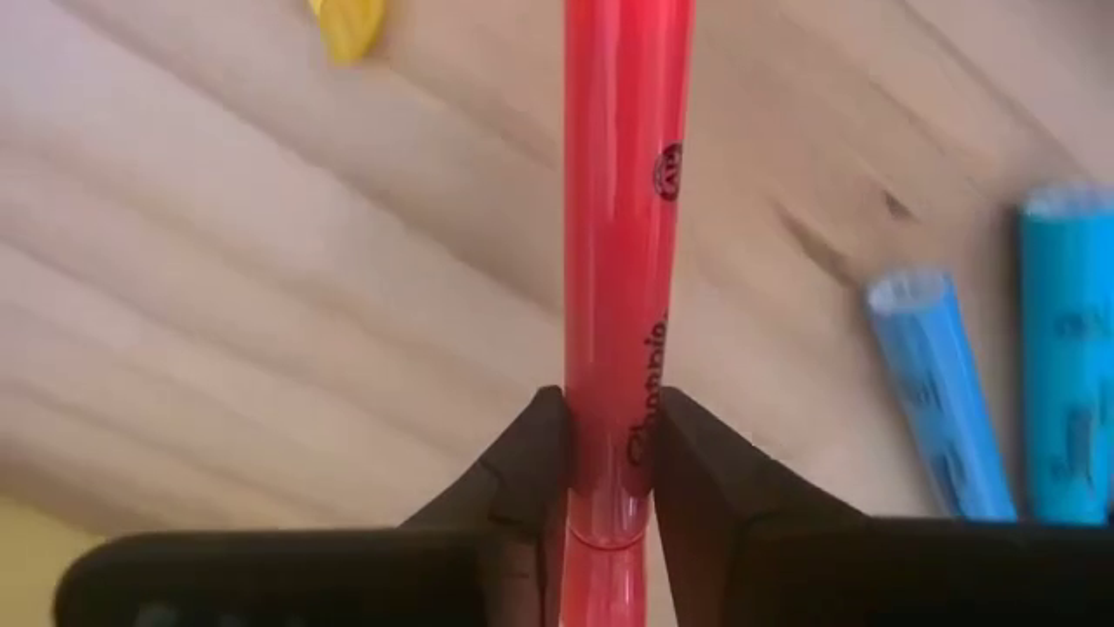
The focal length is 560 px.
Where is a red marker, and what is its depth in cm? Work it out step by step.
Pixel: (620, 208)
Edge pixels: (565, 312), (668, 313)
Size in pixels = sqrt((668 - 565)^2 + (313 - 312)^2) = 103 px
Actual size ≈ 1.6 cm
Depth = focal length * actual size / size in pixels = 560 * 1.6 / 103 = 8.7 cm
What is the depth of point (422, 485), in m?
0.160
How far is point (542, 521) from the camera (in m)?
0.062
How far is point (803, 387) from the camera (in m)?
0.152
